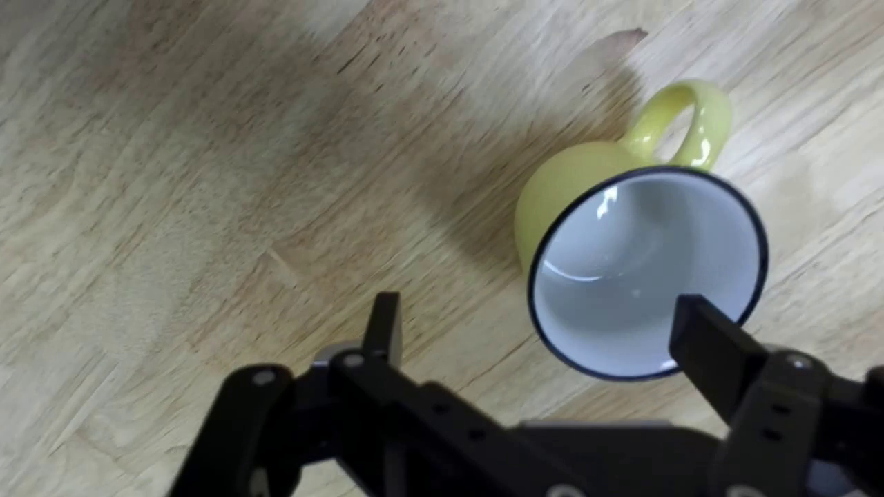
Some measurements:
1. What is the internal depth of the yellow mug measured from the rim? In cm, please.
8
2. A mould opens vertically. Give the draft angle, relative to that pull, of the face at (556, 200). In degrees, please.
3
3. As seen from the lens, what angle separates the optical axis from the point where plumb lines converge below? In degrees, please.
22
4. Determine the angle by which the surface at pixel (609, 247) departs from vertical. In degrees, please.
81
